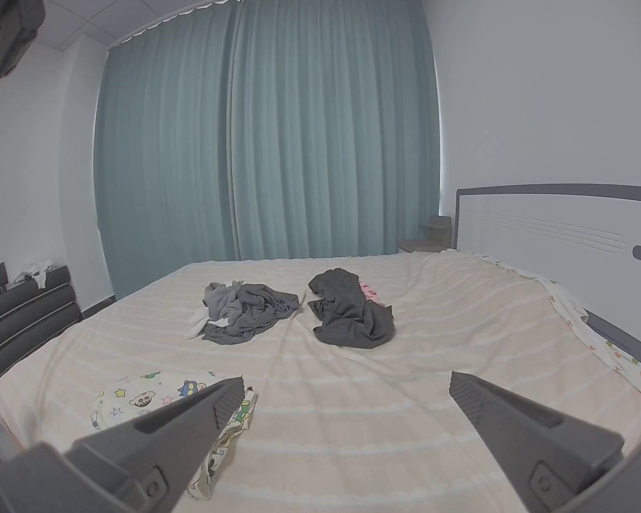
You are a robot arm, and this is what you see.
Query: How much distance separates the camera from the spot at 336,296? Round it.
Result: 63 cm.
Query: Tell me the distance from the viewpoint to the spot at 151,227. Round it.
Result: 179 cm.
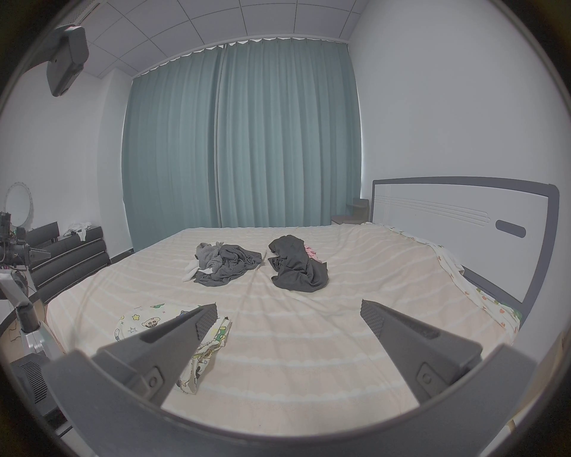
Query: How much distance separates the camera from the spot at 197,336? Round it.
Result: 7 cm.
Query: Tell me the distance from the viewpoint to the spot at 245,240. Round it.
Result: 111 cm.
